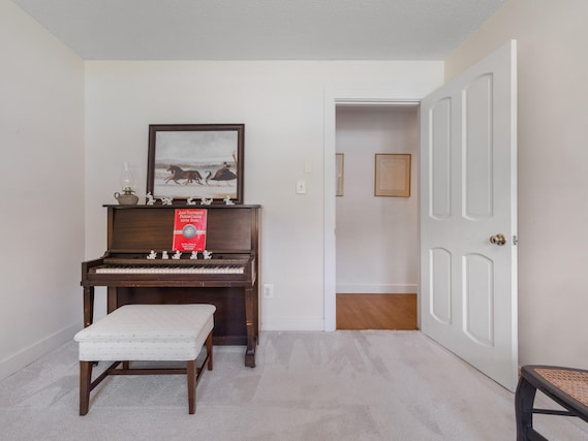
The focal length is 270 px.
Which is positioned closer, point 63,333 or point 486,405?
point 486,405

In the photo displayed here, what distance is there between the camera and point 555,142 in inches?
58.3

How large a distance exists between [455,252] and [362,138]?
202 cm

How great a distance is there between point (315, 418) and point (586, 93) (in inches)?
79.7

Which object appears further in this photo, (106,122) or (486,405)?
(106,122)

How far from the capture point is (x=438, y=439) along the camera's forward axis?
1234 millimetres

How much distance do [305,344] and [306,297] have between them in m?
0.38

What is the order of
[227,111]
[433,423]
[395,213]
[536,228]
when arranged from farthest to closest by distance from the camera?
1. [395,213]
2. [227,111]
3. [536,228]
4. [433,423]

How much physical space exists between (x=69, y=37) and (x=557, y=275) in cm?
351

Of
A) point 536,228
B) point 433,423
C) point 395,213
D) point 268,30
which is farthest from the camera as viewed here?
point 395,213

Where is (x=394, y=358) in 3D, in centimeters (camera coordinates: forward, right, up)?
(190, 69, -96)

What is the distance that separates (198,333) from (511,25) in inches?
101

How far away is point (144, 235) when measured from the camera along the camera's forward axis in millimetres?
1903

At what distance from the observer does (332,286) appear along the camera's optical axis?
2316mm

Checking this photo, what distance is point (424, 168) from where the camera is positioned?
2257mm

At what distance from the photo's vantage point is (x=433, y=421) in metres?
1.34

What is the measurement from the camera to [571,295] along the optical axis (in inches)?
55.3

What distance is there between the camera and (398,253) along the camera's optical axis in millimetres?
3554

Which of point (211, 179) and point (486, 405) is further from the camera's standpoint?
point (211, 179)

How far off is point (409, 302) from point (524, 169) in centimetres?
203

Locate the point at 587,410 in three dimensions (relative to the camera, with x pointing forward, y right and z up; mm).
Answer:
(829, 851, -553)

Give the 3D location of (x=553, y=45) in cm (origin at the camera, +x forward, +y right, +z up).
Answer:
(148, 136, 92)

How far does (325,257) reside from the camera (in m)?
2.31
